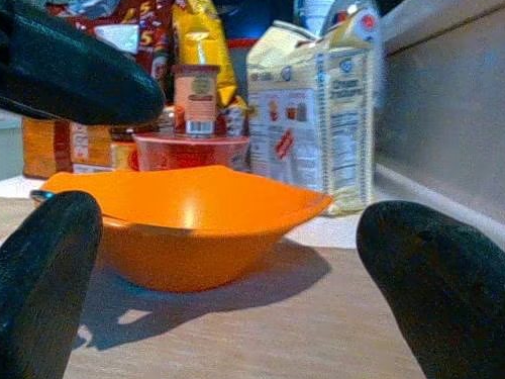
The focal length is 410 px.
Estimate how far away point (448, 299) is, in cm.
6.9
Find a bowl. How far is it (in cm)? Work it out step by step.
Pixel: (162, 153)
Opposite edges: (138, 152), (245, 152)
Size in pixels = 245 - 138 = 107 px
Actual size ≈ 11.2 cm
Depth = focal length × actual size / size in pixels = 410 × 11.2 / 107 = 42.9 cm
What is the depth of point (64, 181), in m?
0.308
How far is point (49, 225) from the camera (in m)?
0.079
